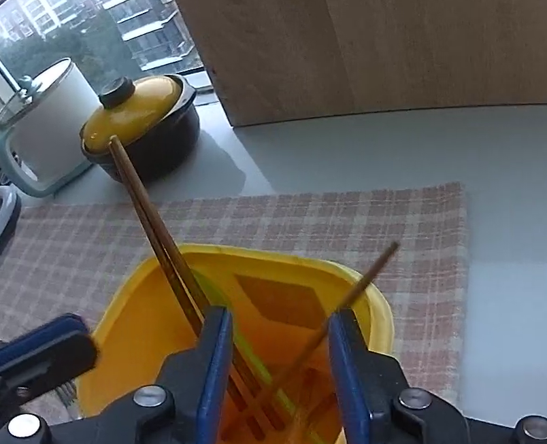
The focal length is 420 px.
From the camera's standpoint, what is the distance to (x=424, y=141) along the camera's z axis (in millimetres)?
404

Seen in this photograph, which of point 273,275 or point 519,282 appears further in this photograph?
point 519,282

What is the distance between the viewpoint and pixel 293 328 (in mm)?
249

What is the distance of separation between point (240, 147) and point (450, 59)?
268 mm

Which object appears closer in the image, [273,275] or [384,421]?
[384,421]

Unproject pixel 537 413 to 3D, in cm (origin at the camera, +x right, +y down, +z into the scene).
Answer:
(17.2, 12.7, 21.3)

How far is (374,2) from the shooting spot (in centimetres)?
36.4

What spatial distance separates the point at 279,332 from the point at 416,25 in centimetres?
32.0

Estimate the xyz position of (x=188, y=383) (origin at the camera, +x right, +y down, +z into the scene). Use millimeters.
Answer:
(-19, 36, 88)

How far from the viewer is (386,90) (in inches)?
17.09

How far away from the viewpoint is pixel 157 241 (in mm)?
214

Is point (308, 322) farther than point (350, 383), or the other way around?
point (308, 322)

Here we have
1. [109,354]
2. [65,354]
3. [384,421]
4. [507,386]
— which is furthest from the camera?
[507,386]

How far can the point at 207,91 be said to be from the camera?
62.2cm

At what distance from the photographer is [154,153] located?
49.5cm

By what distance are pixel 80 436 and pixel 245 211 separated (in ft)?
1.19

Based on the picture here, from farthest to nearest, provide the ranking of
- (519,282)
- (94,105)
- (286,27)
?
(94,105), (286,27), (519,282)

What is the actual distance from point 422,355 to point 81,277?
38.6cm

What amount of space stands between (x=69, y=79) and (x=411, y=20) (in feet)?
1.63

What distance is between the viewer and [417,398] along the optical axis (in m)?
0.08

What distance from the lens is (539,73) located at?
0.35m

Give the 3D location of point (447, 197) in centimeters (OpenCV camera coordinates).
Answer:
(15.2, -2.1, 34.5)

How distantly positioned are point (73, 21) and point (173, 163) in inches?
15.09
